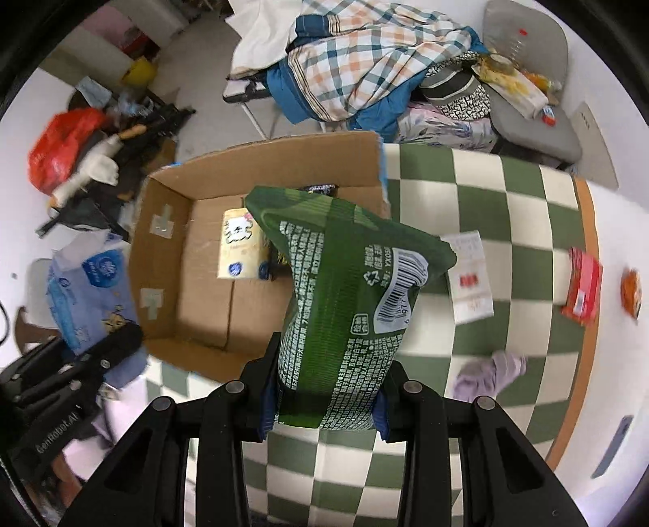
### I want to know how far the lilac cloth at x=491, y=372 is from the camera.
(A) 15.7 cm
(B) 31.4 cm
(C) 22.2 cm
C

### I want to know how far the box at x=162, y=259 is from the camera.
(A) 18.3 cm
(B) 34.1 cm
B

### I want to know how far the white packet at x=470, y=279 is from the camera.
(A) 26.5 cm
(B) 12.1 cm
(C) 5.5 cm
A

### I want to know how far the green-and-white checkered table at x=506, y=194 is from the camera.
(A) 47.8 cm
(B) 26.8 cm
B

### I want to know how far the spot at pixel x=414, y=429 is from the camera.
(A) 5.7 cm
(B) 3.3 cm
A

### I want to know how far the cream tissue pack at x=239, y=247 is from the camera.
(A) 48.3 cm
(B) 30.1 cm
B

